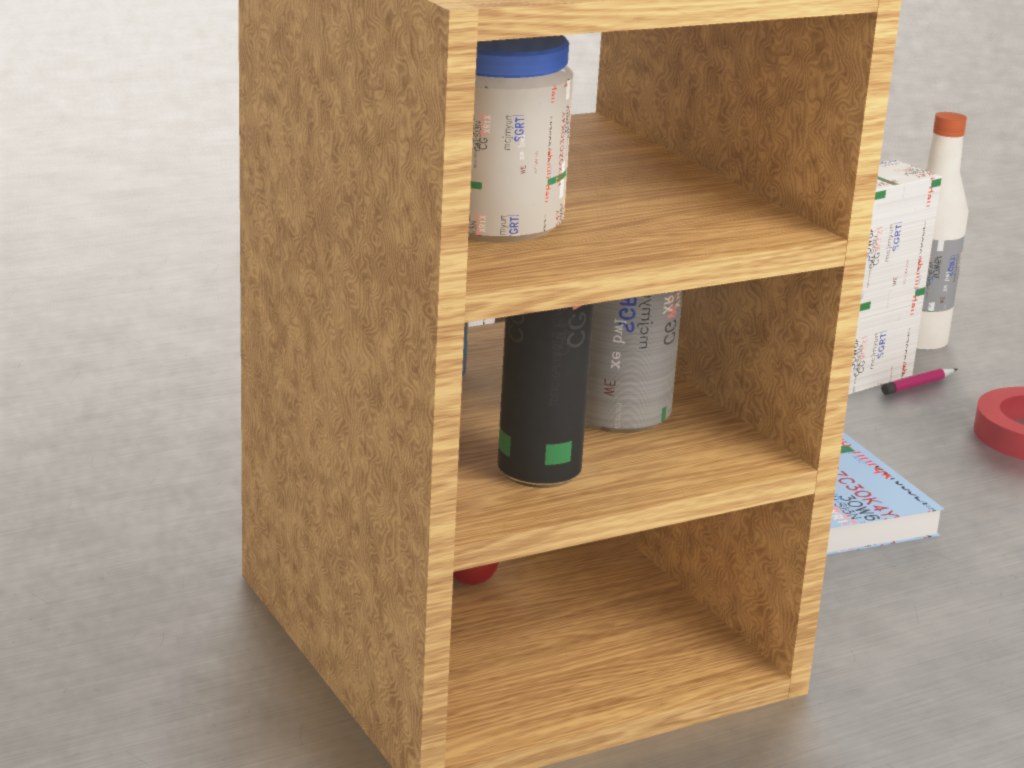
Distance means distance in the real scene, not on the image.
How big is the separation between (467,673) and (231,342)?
25.09 inches

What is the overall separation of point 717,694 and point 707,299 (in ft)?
0.88

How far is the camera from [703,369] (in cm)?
130.3

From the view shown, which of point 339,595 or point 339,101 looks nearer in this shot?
point 339,101

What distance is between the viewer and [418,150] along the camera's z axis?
100.9 centimetres

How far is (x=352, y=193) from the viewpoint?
1.10 m

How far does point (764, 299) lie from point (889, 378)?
592 millimetres

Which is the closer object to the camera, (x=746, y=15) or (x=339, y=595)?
(x=746, y=15)

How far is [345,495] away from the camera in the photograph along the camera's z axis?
1.18 m

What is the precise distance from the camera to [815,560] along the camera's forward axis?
4.045 ft

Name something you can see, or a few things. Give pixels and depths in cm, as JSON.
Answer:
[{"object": "can", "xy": [544, 395], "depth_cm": 113.0}]

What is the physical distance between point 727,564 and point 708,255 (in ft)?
0.97

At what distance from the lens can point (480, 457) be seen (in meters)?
1.20

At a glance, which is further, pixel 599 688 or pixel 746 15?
pixel 599 688

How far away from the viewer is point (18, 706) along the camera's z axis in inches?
47.89

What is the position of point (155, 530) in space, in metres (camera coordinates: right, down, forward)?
(-0.275, 0.113, 1.443)

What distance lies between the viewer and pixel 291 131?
1167mm

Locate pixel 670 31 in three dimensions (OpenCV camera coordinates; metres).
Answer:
(0.108, -0.240, 1.277)
